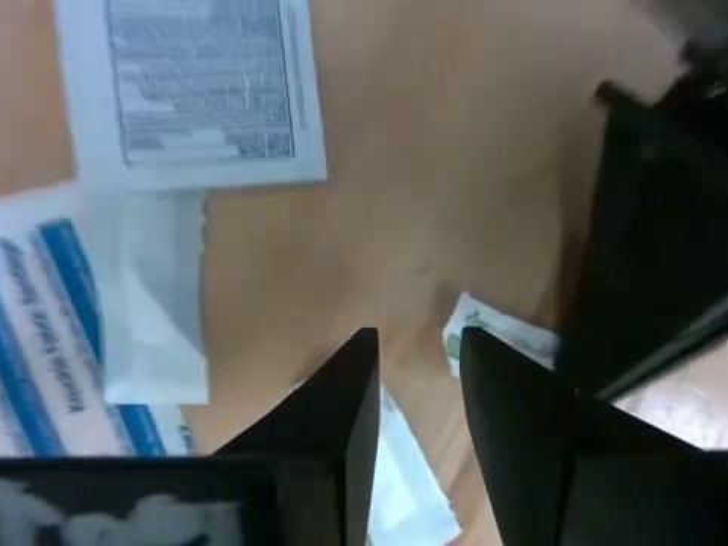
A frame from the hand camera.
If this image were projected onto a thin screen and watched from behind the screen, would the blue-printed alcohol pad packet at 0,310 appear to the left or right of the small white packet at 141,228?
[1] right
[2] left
1
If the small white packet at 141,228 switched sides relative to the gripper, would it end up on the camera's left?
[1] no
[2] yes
1
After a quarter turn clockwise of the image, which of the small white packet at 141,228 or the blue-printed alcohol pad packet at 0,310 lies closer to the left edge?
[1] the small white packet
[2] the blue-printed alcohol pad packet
2
